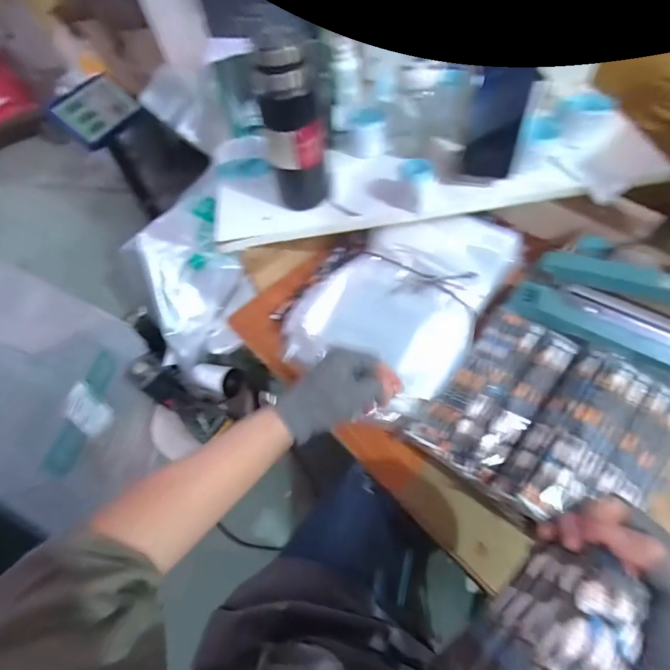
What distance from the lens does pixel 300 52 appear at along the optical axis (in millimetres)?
432

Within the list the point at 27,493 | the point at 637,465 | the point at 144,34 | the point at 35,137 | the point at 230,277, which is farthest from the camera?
the point at 35,137

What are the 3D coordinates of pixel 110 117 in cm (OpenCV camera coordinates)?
(-67.7, -65.6, 114.9)

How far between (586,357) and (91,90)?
144.1cm

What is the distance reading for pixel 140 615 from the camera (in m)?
0.252

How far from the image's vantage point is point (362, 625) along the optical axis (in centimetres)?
41.2

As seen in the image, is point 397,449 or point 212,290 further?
point 212,290

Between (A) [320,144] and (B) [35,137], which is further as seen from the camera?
(B) [35,137]

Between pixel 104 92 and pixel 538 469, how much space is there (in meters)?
1.454

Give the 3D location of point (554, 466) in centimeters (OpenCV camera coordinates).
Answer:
(24.1, 14.5, 41.9)

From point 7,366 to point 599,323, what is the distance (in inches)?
32.61

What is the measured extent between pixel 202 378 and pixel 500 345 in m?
0.599

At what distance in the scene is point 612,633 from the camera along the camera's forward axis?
0.237m

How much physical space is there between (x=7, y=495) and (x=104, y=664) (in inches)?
22.25

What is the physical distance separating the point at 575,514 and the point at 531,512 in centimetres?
13.0

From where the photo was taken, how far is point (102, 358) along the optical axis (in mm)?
816

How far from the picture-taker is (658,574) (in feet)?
0.792

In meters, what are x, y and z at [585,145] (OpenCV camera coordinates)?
(0.381, -0.289, 0.581)

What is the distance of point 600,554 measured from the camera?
0.259 meters

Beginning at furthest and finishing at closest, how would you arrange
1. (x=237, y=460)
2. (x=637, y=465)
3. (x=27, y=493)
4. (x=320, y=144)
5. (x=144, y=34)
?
(x=144, y=34), (x=27, y=493), (x=320, y=144), (x=637, y=465), (x=237, y=460)

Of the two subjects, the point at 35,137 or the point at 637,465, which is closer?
the point at 637,465

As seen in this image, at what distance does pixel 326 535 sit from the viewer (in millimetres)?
492

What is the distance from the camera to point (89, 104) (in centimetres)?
112.8
